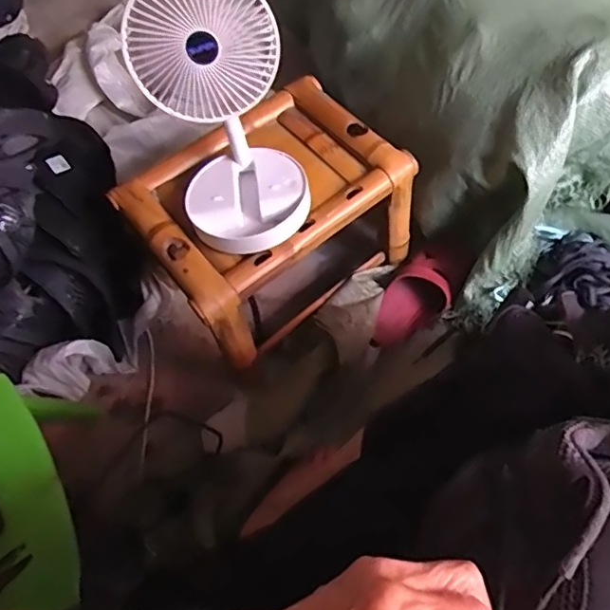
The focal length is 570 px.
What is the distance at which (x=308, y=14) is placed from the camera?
1124mm

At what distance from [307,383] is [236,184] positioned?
0.302 metres

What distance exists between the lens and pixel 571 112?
68.5 cm

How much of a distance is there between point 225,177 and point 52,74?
782 millimetres

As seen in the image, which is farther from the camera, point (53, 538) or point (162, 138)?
point (162, 138)

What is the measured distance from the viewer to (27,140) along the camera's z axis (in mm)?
765

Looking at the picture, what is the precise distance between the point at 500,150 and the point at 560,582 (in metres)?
0.586

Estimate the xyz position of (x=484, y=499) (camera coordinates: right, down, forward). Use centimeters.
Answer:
(10.1, 10.9, 32.8)

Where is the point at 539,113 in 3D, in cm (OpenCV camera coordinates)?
(29.9, -24.5, 69.8)

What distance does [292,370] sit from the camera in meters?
0.851

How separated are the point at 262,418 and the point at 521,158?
0.502 meters

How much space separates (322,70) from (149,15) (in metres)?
0.493

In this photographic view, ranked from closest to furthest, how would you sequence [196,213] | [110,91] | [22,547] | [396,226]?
[22,547]
[196,213]
[396,226]
[110,91]

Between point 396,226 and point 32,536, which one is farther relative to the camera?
point 396,226

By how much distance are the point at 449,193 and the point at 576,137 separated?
0.604 ft

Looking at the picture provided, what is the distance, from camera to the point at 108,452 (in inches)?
34.45

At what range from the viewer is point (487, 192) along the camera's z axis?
30.68 inches

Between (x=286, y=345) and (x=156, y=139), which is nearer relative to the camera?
(x=286, y=345)

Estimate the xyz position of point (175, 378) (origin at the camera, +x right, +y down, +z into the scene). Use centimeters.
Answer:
(-20.7, 11.4, 92.5)

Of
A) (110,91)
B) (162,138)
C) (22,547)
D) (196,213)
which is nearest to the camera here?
(22,547)

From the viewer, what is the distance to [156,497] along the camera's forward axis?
2.690 ft

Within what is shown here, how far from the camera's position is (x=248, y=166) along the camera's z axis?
0.782 metres

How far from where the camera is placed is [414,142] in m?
0.899
